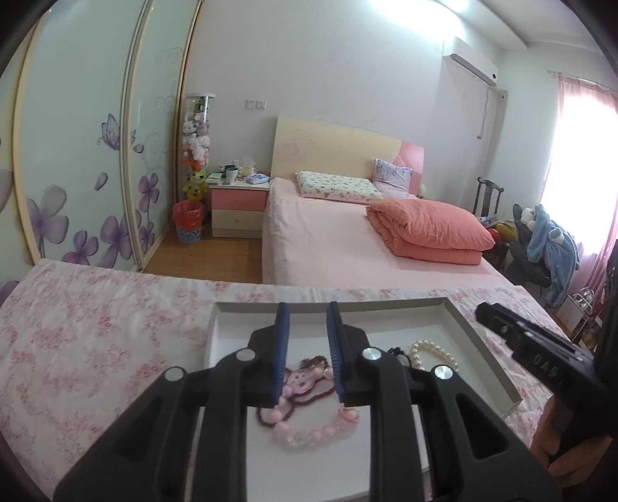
From the camera, how far is the spot at pixel (460, 171), in feet? Return JSON.
Answer: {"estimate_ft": 8}
How far off is the spot at pixel (423, 80) from whoever took this picture, in feet? Return JSON.
Answer: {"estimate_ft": 6}
Which is farther from the spot the photo was taken from, the spot at pixel (264, 442) or the spot at pixel (150, 270)? Return JSON.
Answer: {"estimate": "spot at pixel (150, 270)"}
Depth check: is the spot at pixel (368, 240) in front of the spot at pixel (250, 173) from the camera's point of view? Return JSON.
Answer: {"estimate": true}
Give me the direct distance from the spot at pixel (264, 442) to the spot at pixel (423, 80). I need it in feet. Return JSON.
Answer: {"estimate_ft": 9}
From the camera, how far is the spot at pixel (430, 263), in feet? Return JSON.
Answer: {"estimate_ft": 4}
